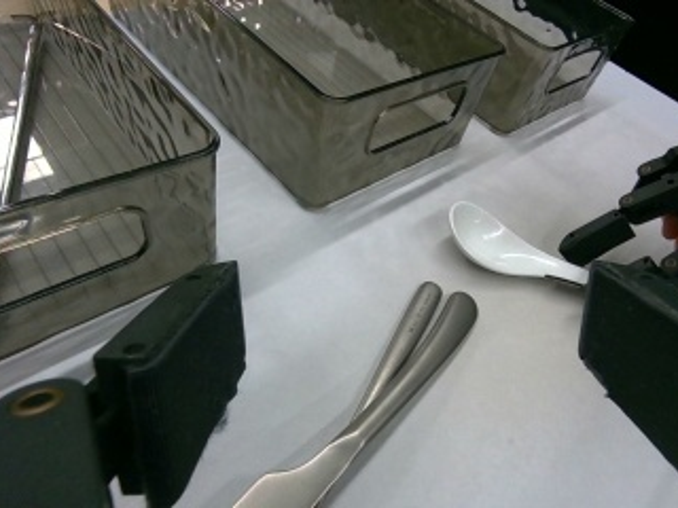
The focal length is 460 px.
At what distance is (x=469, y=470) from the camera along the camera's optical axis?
0.633 feet

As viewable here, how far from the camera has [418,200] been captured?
29.6 cm

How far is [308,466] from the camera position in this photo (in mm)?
174

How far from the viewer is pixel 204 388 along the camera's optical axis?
0.080 m

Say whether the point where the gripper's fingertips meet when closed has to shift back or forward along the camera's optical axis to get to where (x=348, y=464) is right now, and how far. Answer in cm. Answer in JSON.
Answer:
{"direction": "forward", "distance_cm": 6.7}

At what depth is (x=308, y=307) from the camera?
9.11 inches

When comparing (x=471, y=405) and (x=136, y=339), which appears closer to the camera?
(x=136, y=339)

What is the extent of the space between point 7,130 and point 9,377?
15.4cm

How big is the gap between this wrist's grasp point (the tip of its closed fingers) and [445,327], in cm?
12.8

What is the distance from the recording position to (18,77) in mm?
299

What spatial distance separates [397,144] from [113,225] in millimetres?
162

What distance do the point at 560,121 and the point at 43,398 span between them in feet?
1.414

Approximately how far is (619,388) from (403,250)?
188 millimetres

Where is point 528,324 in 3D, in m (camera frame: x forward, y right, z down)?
(0.248, 0.106, 0.040)

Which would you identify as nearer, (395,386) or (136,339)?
(136,339)

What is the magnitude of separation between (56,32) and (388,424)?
1.062 ft

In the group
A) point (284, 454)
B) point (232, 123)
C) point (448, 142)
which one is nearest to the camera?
point (284, 454)

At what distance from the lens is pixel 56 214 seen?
0.512ft

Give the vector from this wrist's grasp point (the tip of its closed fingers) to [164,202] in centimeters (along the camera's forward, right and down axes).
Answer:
(7.0, -8.6, -2.8)

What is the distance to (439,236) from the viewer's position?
27.9 cm

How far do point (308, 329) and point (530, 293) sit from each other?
0.134 metres

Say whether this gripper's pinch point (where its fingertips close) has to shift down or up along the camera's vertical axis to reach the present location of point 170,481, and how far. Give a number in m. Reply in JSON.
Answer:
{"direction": "down", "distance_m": 0.026}

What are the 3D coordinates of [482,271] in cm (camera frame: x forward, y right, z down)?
(26.6, 8.5, 1.1)

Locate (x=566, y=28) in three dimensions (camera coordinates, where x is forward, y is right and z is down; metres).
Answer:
(0.424, 0.219, -0.218)

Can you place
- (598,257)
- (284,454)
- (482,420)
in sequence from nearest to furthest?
(284,454) < (482,420) < (598,257)

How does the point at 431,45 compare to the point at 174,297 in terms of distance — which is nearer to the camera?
the point at 174,297

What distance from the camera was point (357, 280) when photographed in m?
0.248
